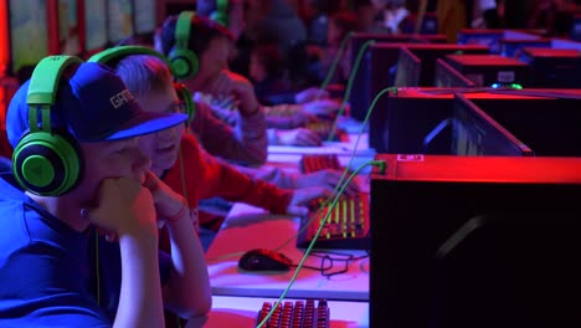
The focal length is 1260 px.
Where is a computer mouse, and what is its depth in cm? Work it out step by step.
Location: (265, 261)
Endpoints: (238, 260), (292, 262)
Apparent span = √((292 - 238)² + (262 - 260)²) = 54 px
Actual span ≈ 10.7 cm
Depth = focal length · actual span / apparent span = 1260 · 10.7 / 54 = 249.7 cm
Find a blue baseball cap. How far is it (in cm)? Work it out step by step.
Location: (91, 108)
Endpoints: (9, 106), (186, 116)
Apparent span = √((186 - 9)² + (116 - 106)²) = 177 px
Actual span ≈ 27.3 cm
Depth = focal length · actual span / apparent span = 1260 · 27.3 / 177 = 194.3 cm
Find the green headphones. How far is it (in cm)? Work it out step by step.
Location: (44, 142)
Endpoints: (46, 195), (49, 56)
Apparent span = √((49 - 46)² + (195 - 56)²) = 139 px
Actual span ≈ 20.9 cm
Depth = focal length · actual span / apparent span = 1260 · 20.9 / 139 = 189.5 cm
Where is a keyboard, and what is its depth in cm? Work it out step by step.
Location: (337, 225)
Endpoints: (297, 236), (368, 216)
Apparent span = √((368 - 297)² + (236 - 216)²) = 74 px
Actual span ≈ 15.7 cm
Depth = focal length · actual span / apparent span = 1260 · 15.7 / 74 = 267.3 cm
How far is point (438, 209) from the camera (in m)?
1.743
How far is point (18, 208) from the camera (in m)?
1.970
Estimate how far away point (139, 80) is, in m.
2.348
